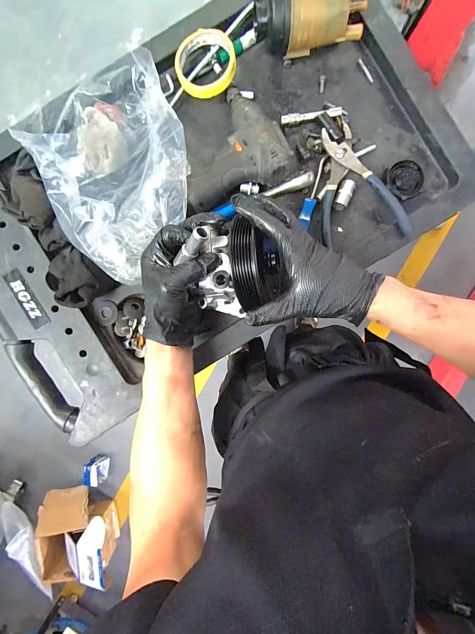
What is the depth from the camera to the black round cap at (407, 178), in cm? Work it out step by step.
Edge pixels: (405, 160), (405, 201)
Physical span across the view ~ 6.3 cm
Apparent span = 201 - 160 = 41 px
Focal length ~ 280 px
Depth = focal length * physical span / apparent span = 280 * 6.3 / 41 = 43.0 cm
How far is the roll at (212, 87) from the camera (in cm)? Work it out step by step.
Edge pixels: (205, 28), (205, 99)
Physical span across the view ~ 10.6 cm
Apparent span = 99 - 28 = 71 px
Depth = focal length * physical span / apparent span = 280 * 10.6 / 71 = 41.8 cm
